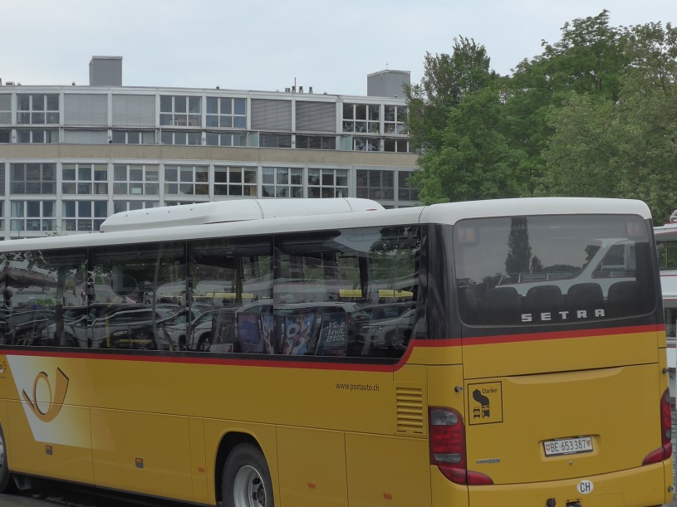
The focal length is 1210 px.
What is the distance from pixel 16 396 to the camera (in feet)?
47.2

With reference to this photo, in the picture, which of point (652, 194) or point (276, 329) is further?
point (652, 194)

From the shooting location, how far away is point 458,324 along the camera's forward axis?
9.00 m

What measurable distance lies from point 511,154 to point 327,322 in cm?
5090

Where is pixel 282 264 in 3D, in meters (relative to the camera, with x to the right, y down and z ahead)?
(-0.49, 0.09, 10.57)

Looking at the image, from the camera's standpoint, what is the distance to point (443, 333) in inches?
353

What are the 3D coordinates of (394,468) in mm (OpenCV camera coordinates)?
(434, 1677, 9392)

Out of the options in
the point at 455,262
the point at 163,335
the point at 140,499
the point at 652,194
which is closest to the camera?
the point at 455,262

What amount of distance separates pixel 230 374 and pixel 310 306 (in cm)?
130

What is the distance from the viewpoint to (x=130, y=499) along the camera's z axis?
14.5 m

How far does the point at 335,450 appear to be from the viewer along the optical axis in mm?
9950

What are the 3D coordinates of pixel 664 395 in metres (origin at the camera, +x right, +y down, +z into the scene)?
(2.70, 1.18, 10.07)

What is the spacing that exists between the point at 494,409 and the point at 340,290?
1.71m

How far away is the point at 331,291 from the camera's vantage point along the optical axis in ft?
33.0

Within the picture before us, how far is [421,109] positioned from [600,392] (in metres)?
60.1

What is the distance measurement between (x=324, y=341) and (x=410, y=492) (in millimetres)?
1547

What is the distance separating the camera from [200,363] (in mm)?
11457

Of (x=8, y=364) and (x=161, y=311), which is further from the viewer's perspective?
(x=8, y=364)

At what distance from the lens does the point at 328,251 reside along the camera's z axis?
398 inches

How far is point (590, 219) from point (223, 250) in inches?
136

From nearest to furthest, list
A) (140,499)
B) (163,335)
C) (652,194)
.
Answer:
(163,335) → (140,499) → (652,194)

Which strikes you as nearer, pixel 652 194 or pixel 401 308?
pixel 401 308

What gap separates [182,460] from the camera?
11.7m
